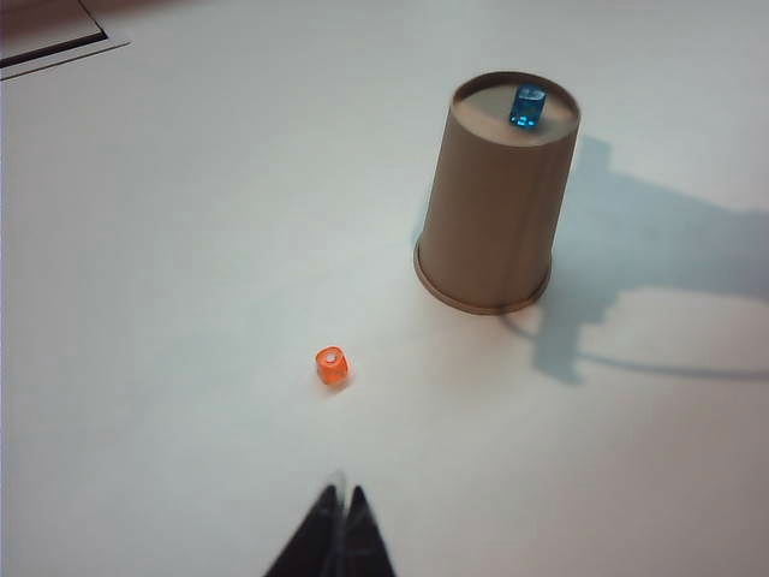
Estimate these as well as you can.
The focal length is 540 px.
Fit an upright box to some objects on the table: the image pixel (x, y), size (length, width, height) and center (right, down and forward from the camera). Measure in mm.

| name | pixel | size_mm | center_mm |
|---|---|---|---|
| brown paper cup | [484, 244] | [62, 59, 92] | [49, -38, 253] |

